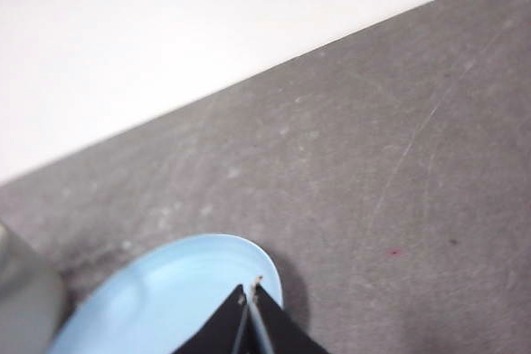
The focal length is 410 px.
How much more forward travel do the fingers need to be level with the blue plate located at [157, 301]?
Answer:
187mm
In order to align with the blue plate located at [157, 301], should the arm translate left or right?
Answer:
left
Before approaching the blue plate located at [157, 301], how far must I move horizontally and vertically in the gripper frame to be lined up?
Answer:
left 78mm, down 123mm
